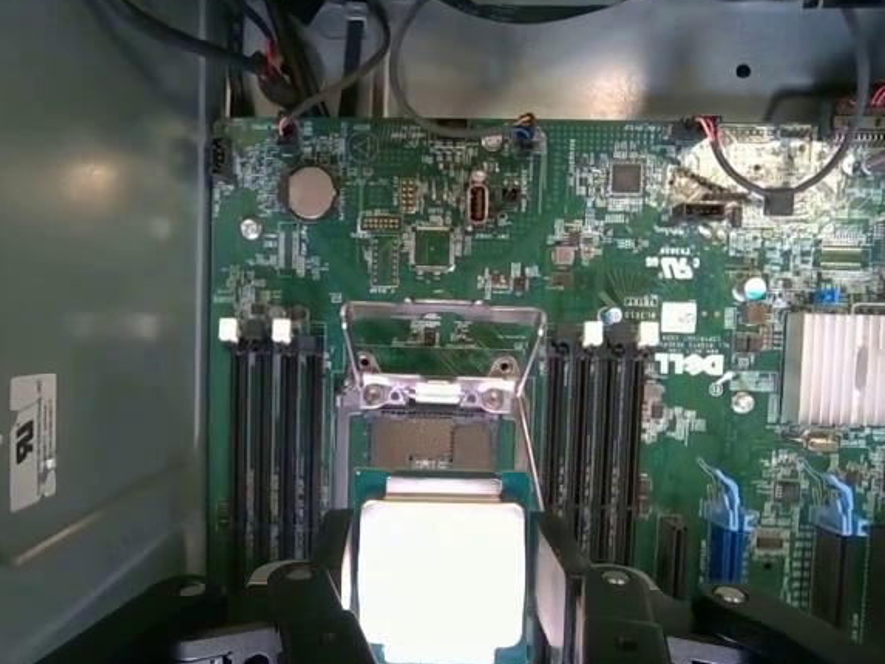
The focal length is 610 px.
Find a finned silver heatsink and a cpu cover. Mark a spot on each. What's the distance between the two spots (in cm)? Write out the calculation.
Finned silver heatsink: at (831, 366), depth ≈ 22.0 cm
Cpu cover: at (440, 338), depth ≈ 23.9 cm
Difference across the image ≈ 14.2 cm
Depth difference = 23.9 - 22.0 = 1.9 cm
Distance = √(difference across the image² + depth difference²) = √(14.2² + 1.9²) = 14.3 cm
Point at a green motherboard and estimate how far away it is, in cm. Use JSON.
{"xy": [406, 241], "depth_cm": 23.8}
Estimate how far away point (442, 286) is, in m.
0.24
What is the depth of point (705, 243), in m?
0.23
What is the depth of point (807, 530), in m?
0.23
